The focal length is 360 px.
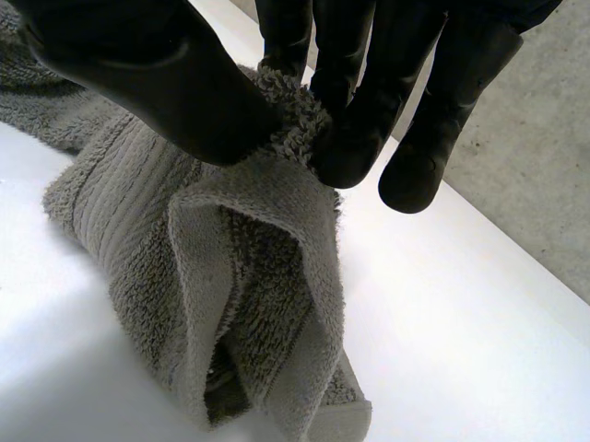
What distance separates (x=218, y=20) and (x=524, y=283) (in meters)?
0.62

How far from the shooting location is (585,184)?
1.708 ft

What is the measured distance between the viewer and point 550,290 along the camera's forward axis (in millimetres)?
499

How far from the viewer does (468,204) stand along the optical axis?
0.58 meters

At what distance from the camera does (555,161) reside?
534 mm

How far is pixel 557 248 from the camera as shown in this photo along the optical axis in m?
0.56

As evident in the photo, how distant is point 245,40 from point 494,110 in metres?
0.42

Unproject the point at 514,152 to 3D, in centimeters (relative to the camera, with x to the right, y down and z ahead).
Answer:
(34.6, -10.2, 55.9)

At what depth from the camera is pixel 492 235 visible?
536mm

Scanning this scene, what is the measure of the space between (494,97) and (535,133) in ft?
0.27

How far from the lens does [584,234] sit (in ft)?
1.76

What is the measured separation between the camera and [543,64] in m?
0.51

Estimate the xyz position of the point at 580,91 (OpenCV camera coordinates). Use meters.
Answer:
(0.400, -0.175, 0.498)

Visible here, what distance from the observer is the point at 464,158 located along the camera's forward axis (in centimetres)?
60.0

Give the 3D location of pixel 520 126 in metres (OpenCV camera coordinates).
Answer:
(0.347, -0.139, 0.547)

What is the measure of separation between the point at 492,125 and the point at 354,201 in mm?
329
